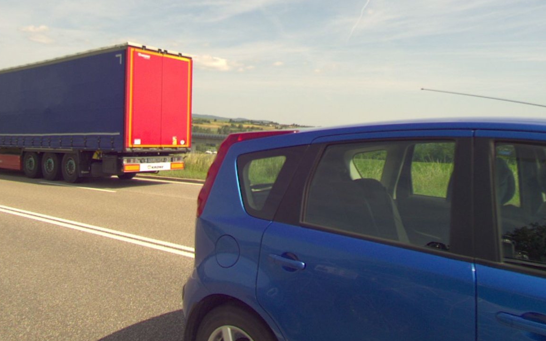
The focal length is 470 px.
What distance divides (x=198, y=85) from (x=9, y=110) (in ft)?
29.6

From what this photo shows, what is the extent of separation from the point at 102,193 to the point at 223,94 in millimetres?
4186

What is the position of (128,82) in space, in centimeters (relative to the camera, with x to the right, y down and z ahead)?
(-396, -233, 1234)

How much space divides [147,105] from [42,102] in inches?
216

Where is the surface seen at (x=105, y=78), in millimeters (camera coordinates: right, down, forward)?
(-4839, -2569, 12943)

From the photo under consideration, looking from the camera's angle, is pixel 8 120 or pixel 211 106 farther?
pixel 8 120

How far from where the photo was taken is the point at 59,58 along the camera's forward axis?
47.0ft

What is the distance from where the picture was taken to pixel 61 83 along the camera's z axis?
1429cm

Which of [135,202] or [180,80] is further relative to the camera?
[180,80]

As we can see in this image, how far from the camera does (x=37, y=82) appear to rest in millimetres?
15170

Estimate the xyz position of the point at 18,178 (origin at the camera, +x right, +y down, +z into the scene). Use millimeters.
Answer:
(-9433, 319, 16531)

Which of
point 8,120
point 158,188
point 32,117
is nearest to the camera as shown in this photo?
point 158,188

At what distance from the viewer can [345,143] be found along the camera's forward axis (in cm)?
270

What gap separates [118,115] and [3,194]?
11.7 ft

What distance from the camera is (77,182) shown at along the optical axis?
45.8 ft

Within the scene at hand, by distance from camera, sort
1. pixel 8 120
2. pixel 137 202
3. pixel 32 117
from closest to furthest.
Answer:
pixel 137 202, pixel 32 117, pixel 8 120

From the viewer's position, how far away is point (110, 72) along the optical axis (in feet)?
41.9

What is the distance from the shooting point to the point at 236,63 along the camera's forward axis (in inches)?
524

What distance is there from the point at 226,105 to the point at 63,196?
4.91 meters

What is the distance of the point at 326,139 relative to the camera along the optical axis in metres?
2.65

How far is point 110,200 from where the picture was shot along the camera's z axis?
35.4 feet

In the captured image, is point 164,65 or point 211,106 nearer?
point 164,65

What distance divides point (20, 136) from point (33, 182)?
216 cm
